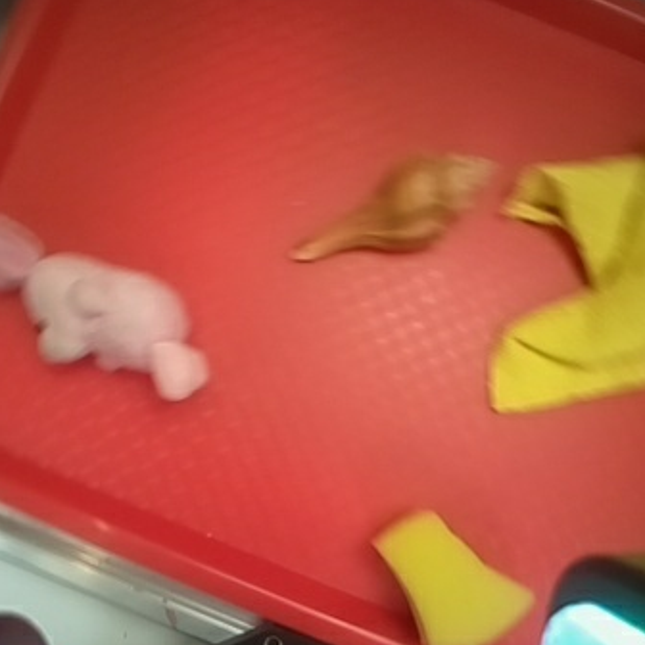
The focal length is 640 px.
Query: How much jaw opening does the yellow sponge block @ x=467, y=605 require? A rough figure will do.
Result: Around 3 centimetres across.
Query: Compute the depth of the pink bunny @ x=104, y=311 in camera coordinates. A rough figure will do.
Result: The camera is 23 centimetres from the pink bunny @ x=104, y=311.
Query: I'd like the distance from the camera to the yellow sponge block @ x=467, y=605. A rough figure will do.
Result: Close to 23 centimetres.
